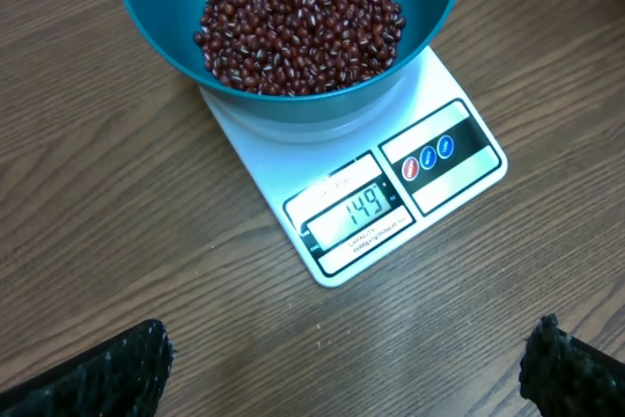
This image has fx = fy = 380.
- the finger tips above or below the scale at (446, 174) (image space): below
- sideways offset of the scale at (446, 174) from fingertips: 61 mm to the right
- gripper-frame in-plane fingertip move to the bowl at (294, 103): 27 mm to the left, then 41 mm up
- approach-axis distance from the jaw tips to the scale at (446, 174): 163 mm
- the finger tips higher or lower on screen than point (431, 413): higher
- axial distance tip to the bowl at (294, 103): 102 mm
